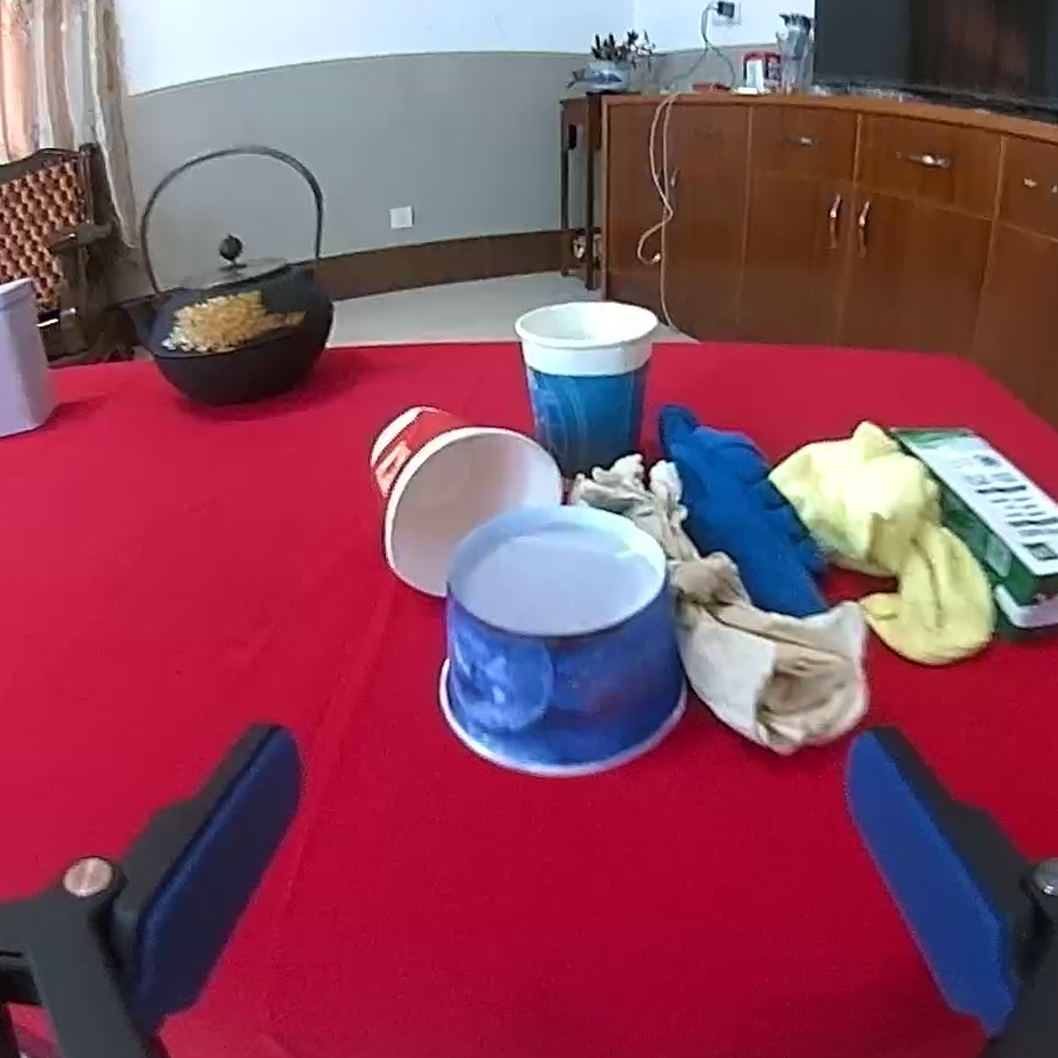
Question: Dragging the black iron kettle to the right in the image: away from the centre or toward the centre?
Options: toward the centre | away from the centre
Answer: toward the centre

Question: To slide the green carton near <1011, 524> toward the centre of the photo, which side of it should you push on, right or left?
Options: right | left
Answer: right

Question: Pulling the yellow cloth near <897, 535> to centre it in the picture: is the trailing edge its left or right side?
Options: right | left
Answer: right

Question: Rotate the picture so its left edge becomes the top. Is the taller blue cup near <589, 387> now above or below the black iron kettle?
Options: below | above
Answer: below

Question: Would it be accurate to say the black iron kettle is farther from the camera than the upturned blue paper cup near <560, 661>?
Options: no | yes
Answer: yes

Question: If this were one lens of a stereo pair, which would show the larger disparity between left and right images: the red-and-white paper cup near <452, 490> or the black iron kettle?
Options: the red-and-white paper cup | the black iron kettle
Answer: the red-and-white paper cup

